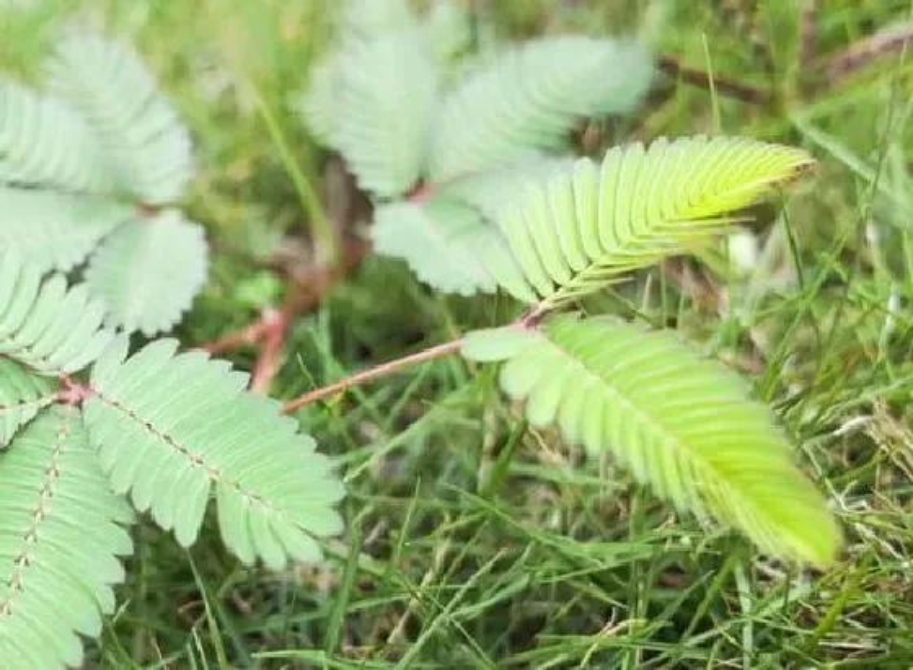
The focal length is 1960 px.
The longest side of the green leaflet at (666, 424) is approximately four centimetres.
